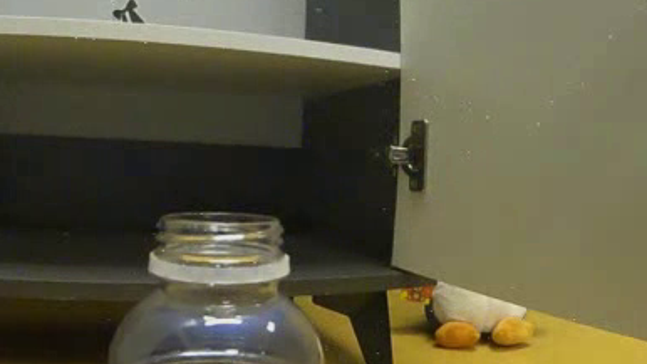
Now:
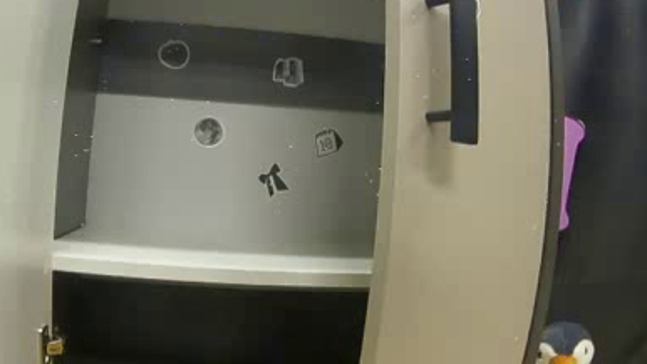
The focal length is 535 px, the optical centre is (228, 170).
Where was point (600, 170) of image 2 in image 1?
hidden
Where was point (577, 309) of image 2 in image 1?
hidden
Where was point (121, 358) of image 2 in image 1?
out of view
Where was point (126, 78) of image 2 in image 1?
out of view
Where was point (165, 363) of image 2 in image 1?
[5, 226]
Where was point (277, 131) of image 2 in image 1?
out of view
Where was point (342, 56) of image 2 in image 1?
out of view
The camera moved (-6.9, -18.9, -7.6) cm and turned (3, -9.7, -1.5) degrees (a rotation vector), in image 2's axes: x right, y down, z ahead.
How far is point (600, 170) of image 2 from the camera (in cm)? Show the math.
Match in image 1: hidden, so can't triangulate
Depth by eye ≈ 91.7 cm
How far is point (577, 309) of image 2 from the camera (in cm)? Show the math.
Match in image 1: hidden, so can't triangulate
Depth by eye ≈ 91.0 cm
